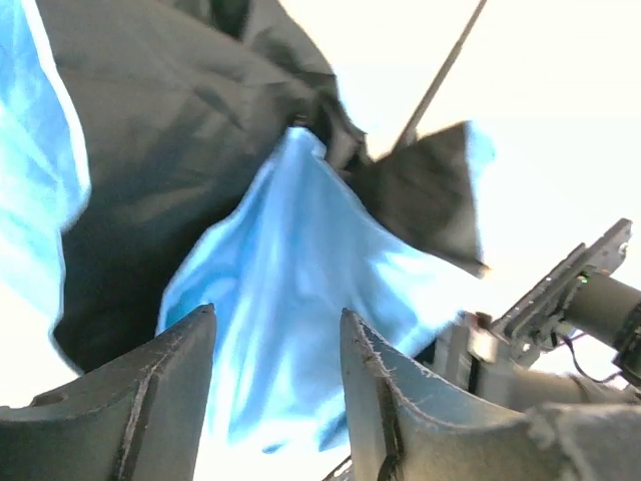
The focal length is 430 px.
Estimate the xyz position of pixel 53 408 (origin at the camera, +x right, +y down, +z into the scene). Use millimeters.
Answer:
(-39, 24, 60)

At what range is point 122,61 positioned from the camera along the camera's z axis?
0.442 ft

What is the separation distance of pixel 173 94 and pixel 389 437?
130mm

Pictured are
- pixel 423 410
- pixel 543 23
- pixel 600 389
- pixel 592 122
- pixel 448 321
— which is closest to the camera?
pixel 423 410

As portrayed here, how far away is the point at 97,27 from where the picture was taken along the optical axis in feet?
0.421

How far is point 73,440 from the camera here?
0.050 m

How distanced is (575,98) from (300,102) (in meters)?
0.250

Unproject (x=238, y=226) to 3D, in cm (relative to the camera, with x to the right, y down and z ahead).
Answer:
(-3.3, -0.5, 17.1)

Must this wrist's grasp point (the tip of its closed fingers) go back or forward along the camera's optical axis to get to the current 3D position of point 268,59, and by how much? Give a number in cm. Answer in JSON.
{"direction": "forward", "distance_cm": 2.4}

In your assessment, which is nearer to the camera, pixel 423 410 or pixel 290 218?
pixel 423 410

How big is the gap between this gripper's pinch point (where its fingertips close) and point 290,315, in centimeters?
2.6

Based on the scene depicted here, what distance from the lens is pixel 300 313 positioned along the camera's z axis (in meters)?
0.172

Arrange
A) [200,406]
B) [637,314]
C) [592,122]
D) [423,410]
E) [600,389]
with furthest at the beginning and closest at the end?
[637,314]
[592,122]
[600,389]
[200,406]
[423,410]

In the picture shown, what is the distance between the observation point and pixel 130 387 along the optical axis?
0.076 meters

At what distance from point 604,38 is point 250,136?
290 mm

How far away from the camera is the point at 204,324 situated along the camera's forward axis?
12.3 cm

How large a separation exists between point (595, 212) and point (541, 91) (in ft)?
0.687

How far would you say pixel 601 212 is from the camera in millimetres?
456

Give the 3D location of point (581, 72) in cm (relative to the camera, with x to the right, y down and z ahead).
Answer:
(18.8, -12.1, 31.8)

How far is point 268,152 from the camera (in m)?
0.180

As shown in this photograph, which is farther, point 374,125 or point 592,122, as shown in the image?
point 592,122

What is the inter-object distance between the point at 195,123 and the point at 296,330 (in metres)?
0.088

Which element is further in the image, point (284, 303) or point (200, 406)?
point (284, 303)

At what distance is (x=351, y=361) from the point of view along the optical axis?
0.117 meters

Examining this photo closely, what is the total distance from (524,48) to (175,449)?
28.7 cm

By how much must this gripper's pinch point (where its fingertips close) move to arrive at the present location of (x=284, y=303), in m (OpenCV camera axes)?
(0.000, 0.000, 0.026)

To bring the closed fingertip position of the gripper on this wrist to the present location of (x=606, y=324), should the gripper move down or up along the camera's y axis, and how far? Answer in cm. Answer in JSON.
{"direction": "down", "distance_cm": 5.6}
